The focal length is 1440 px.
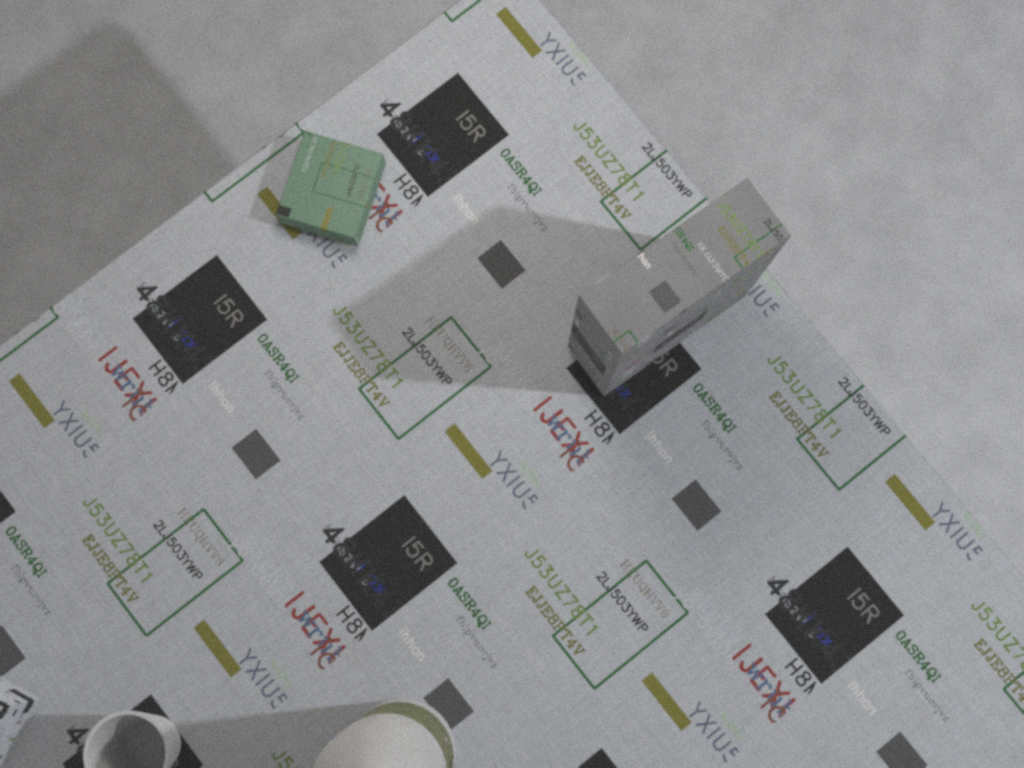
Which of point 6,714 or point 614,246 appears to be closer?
point 6,714

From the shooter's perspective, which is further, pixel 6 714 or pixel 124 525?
pixel 124 525

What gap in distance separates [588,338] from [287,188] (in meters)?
0.31

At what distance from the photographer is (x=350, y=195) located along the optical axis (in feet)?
4.01

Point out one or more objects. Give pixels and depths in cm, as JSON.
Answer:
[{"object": "box", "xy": [331, 188], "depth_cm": 122.5}]

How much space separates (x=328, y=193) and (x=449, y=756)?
1.563 feet

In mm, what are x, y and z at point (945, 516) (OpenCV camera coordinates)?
(364, 111, 1211)

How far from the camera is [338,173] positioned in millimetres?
1227

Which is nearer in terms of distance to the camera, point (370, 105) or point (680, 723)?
point (680, 723)

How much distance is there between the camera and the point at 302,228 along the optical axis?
4.081 ft

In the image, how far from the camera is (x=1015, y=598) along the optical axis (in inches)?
47.28

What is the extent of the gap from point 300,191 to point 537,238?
0.678 feet

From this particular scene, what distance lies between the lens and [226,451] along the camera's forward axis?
122.0cm

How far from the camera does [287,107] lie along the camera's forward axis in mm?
1923

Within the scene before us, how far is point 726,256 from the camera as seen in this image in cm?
103.0

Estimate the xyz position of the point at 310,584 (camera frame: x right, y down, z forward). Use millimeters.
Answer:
(-168, 168, 1204)

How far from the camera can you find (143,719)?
1.17 metres

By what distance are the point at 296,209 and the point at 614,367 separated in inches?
12.78
